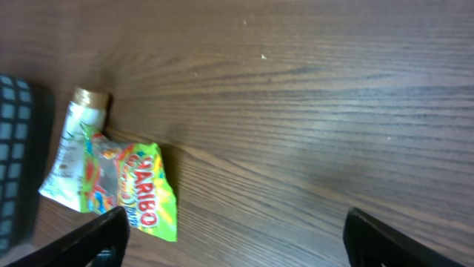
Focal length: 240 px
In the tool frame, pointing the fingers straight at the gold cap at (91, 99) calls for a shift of 22.0 cm left and 3.4 cm down.
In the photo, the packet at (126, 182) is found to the left of the gripper.
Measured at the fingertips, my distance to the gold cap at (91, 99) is 35.6 cm.
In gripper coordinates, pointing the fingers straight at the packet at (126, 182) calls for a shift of 14.2 cm left and 11.7 cm down.
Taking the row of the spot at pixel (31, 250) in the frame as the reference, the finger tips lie above it.
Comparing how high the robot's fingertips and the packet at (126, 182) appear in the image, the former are lower.
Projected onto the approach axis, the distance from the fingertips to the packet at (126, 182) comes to 18.2 cm.
